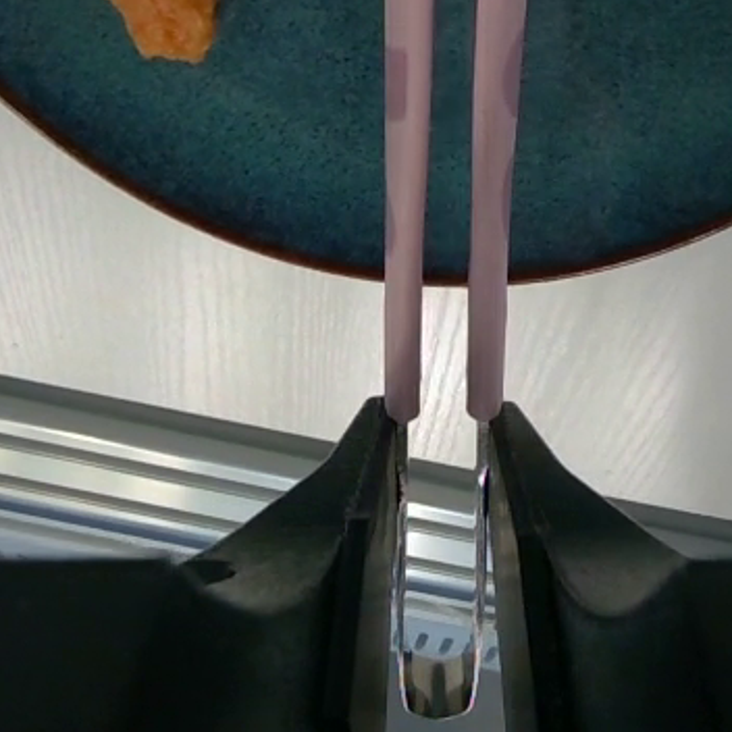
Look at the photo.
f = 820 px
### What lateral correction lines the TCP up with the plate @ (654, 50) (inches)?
Maybe 1.7 inches to the right.

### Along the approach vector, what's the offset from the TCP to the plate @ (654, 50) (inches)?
Estimated 2.5 inches.

